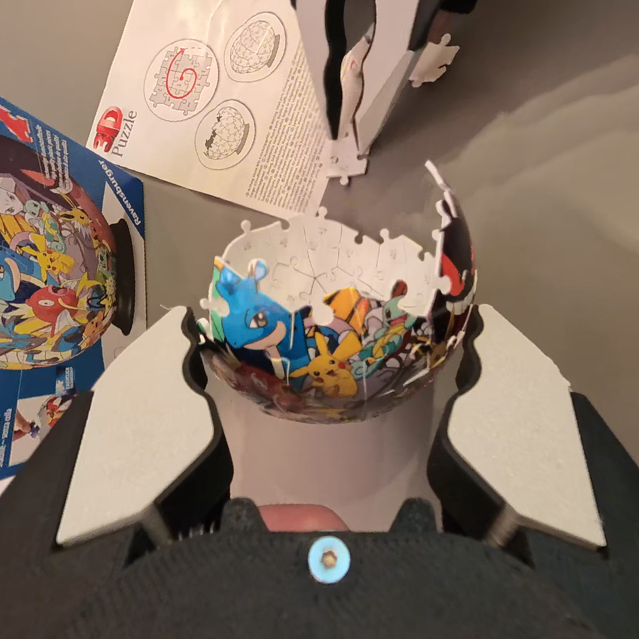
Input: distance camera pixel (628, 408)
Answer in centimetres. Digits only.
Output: 17.2
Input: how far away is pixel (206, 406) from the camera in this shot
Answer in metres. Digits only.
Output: 0.079
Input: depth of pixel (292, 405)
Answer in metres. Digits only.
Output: 0.108
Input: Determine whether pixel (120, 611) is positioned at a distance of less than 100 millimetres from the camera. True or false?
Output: true
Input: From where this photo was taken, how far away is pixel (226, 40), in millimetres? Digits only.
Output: 256
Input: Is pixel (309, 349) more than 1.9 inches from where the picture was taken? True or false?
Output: true
